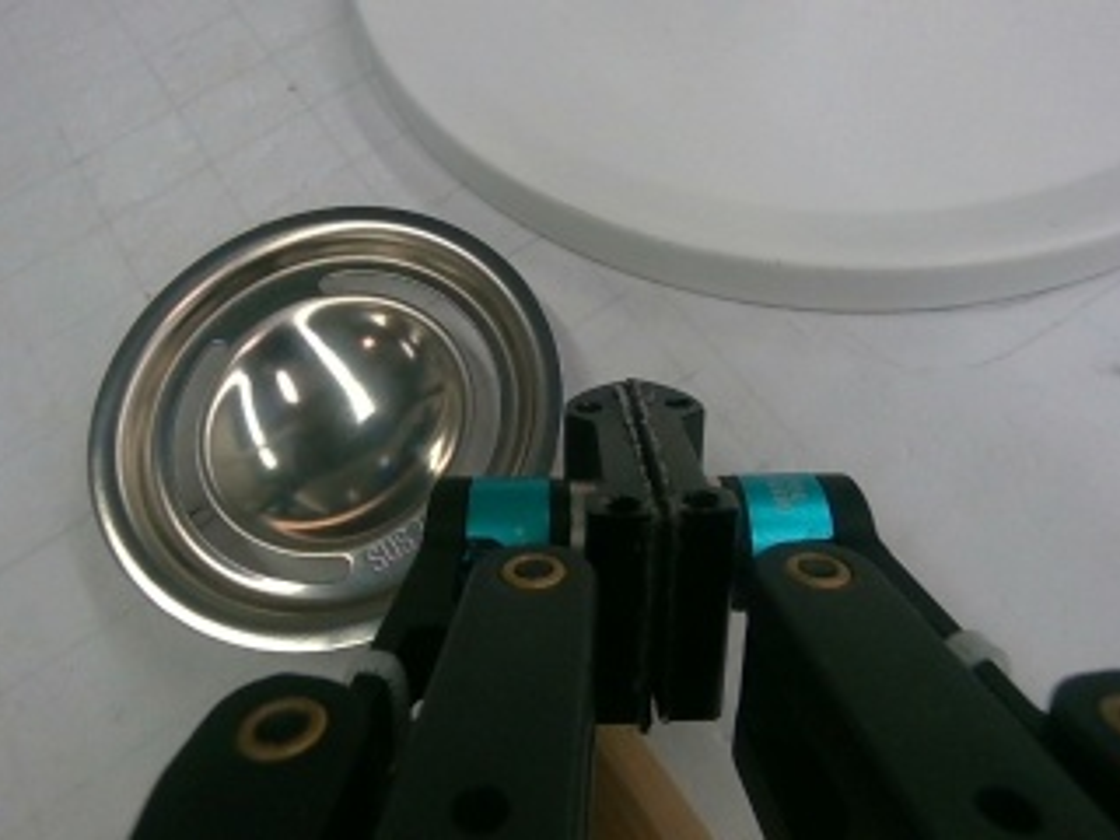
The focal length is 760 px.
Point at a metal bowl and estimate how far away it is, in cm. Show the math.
Pixel: (334, 372)
Edges: (140, 585), (489, 251)
Size in pixels = √((489 − 140)² + (585 − 251)²) = 483 px
Physical size ≈ 7.3 cm
Depth = focal length × physical size / size in pixels = 760 × 7.3 / 483 = 11.5 cm
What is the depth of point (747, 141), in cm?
13.1
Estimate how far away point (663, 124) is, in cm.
13.4
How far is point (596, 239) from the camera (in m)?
0.133
